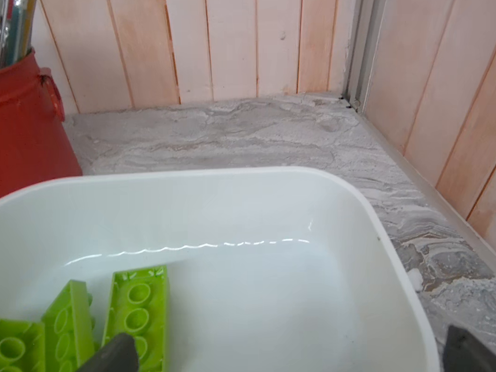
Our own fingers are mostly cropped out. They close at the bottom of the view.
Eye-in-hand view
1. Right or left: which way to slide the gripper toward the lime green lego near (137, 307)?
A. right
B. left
B.
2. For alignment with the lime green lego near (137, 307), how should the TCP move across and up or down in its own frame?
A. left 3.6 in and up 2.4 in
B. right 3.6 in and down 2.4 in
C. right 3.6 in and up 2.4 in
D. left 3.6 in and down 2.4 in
D.
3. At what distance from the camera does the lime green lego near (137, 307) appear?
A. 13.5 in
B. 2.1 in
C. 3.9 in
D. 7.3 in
D.
